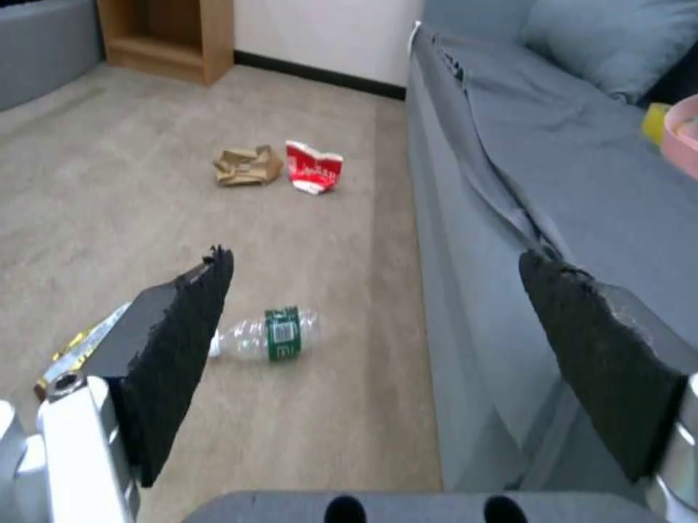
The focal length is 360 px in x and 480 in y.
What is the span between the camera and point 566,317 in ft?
0.33

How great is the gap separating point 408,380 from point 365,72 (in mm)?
1337

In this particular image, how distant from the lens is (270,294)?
708 mm

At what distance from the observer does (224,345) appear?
1.899 feet

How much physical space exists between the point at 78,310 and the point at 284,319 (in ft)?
1.19

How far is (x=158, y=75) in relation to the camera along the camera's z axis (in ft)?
4.61

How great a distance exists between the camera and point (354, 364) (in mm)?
632

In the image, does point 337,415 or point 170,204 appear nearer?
point 337,415

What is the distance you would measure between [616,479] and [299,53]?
1.67 meters

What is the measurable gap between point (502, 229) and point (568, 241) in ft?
0.20

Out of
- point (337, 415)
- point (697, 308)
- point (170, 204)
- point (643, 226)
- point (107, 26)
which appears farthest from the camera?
point (107, 26)

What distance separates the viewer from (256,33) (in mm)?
1619

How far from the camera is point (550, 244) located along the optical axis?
1.081 feet

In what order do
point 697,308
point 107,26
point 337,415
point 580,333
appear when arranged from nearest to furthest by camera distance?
point 580,333, point 697,308, point 337,415, point 107,26

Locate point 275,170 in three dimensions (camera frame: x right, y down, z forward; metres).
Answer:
(-0.212, -0.195, 0.997)

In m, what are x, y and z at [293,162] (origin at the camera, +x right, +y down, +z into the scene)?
(-0.161, -0.213, 1.001)

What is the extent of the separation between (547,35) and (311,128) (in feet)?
2.71

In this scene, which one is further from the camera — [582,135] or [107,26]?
[107,26]

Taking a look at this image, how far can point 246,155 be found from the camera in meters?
0.93

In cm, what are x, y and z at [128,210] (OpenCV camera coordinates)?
(-51.2, -9.0, 80.8)

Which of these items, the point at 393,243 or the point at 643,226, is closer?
the point at 643,226

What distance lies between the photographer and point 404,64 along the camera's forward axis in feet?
5.40

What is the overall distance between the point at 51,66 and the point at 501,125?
1377mm
